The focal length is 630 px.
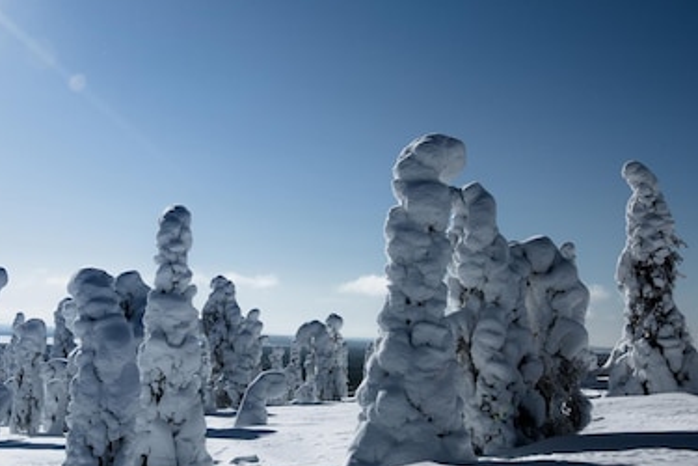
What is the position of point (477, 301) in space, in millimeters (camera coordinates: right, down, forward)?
(2930, 1593, 15453)

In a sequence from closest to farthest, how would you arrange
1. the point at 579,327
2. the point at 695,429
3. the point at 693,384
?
the point at 695,429, the point at 579,327, the point at 693,384

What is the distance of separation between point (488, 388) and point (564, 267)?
12.2 feet

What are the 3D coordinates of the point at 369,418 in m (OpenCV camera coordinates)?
(0.35, 3.60, 12.54)

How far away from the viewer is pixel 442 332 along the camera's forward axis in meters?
12.9

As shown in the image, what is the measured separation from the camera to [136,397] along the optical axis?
1533 centimetres

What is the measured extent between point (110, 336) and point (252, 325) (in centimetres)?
3130

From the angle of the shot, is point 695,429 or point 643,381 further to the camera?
point 643,381

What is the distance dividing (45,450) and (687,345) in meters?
22.4

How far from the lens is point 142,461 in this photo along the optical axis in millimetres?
16571

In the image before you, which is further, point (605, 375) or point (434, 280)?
point (605, 375)

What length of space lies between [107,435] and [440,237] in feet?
30.4

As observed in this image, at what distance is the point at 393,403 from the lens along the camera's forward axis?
12.3m

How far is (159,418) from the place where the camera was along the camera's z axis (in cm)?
1678

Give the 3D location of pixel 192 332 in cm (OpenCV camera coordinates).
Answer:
(-448, 286, 1763)

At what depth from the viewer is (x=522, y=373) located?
1524cm

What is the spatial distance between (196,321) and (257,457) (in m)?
4.13

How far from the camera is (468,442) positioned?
12404 mm

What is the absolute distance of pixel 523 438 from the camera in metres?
14.8

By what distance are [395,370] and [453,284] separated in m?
4.00

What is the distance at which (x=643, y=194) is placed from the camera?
24583 mm

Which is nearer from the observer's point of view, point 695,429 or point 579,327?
point 695,429

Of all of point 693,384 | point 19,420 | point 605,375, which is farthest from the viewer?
point 605,375
